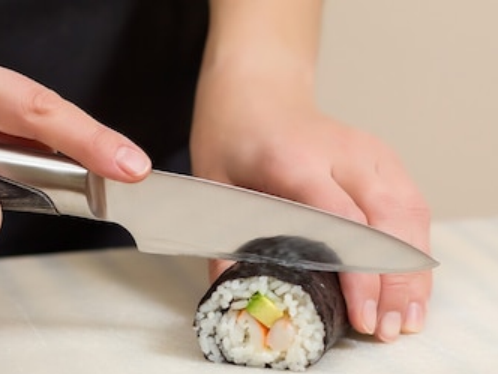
the knife compared to the surface at (x=171, y=41), nearer:
knife
the sushi roll at (x=273, y=308) distance from viewpoint (millimetres):
926
the surface at (x=323, y=143) camera depth (millimetres):
1026
the surface at (x=68, y=202) observed depth (millimetres):
938
est. distance the knife at (x=188, y=212) to the sushi roll at (x=273, y=308) (millimetres):
58
